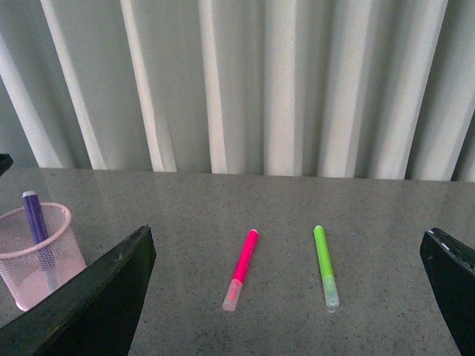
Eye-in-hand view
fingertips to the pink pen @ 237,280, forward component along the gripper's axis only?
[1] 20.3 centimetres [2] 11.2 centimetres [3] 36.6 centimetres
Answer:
[1]
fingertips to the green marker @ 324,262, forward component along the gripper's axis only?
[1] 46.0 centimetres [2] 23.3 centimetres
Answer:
[2]
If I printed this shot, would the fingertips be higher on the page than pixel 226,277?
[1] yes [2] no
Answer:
[1]
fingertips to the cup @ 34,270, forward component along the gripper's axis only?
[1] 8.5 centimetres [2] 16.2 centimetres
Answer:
[2]
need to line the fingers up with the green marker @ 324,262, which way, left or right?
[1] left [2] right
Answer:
[2]
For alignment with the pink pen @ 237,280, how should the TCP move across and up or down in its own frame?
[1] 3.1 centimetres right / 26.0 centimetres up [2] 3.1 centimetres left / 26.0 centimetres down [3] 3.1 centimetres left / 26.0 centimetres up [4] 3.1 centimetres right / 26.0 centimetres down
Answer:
[2]
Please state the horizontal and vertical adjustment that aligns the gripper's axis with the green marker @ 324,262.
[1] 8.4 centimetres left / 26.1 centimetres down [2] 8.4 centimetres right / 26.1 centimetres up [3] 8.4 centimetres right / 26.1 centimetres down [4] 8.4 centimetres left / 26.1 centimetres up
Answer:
[3]
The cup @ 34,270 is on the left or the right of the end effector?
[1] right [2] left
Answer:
[2]
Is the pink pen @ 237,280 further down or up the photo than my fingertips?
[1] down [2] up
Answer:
[1]
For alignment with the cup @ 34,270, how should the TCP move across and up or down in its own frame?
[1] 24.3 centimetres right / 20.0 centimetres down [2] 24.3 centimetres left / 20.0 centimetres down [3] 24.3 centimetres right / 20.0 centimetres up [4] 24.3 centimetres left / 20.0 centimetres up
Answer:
[2]
